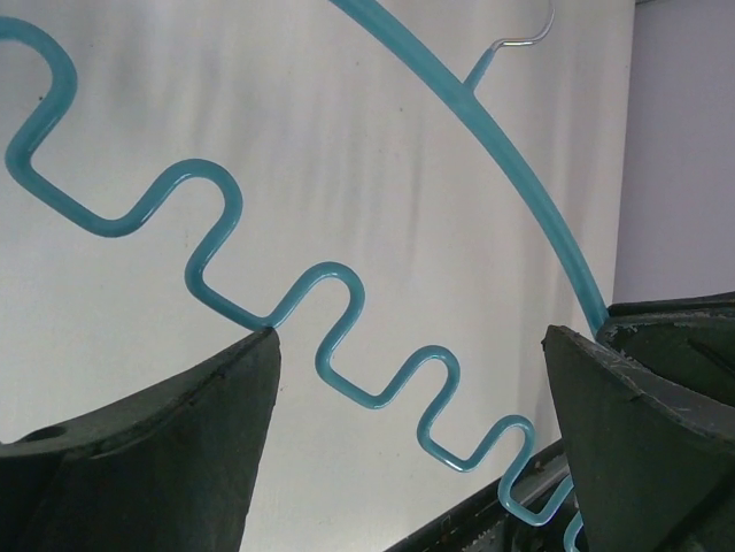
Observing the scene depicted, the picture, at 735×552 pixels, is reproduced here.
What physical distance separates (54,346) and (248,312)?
77 millimetres

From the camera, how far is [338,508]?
11.32 inches

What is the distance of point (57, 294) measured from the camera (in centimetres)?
17.6

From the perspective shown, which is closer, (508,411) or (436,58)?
(436,58)

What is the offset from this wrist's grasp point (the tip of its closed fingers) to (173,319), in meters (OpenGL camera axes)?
(-0.091, 0.001, -0.059)

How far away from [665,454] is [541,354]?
46.9 cm

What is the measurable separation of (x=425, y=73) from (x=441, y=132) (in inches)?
1.63

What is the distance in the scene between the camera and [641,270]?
2.485ft

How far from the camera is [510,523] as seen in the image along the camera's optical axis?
474 millimetres

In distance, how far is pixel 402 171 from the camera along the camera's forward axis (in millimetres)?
314

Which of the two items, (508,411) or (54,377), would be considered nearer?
(54,377)

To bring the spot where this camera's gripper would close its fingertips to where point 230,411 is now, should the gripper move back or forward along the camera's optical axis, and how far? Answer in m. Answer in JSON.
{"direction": "back", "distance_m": 0.036}

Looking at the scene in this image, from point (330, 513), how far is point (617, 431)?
229 millimetres

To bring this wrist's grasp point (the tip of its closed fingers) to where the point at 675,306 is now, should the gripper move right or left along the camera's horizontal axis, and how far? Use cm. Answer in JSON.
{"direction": "right", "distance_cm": 11.6}

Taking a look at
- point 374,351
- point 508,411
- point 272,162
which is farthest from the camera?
point 508,411

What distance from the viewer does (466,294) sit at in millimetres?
386

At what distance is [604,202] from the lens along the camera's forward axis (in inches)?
26.16

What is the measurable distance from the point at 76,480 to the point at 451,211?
1.053 feet

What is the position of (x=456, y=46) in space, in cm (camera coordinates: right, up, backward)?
(6.5, 16.6, -35.2)

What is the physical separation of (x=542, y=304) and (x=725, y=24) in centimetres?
58.0

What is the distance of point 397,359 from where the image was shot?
32.4 centimetres

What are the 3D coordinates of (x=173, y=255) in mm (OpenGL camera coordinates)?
(-77, 8, -206)

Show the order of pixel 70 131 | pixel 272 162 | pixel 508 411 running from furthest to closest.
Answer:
pixel 508 411 → pixel 272 162 → pixel 70 131

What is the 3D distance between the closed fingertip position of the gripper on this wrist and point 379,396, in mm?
168

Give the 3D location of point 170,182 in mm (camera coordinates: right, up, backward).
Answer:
(-77, 37, -203)

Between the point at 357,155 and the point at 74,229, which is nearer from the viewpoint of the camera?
the point at 74,229

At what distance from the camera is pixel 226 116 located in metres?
0.219
